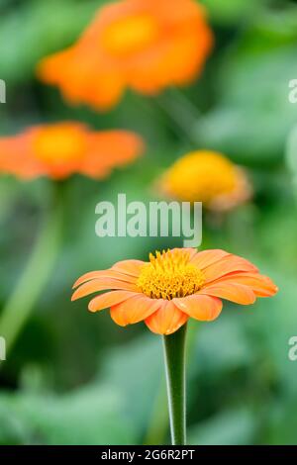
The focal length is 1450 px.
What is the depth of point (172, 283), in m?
0.502
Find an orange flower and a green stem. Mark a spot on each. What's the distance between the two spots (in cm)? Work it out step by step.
Orange flower: at (173, 288), depth: about 50.0 cm
Green stem: at (176, 384), depth: about 51.5 cm
Difference in the image plane: about 3.5 cm
Depth difference = 51.5 - 50.0 = 1.5 cm
Straight-line distance = sqrt(difference in the image plane^2 + depth difference^2) = sqrt(3.5^2 + 1.5^2) = 3.8 cm
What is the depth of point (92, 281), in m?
0.501
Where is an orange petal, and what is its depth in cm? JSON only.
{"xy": [251, 282], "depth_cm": 49.3}
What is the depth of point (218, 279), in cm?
50.0
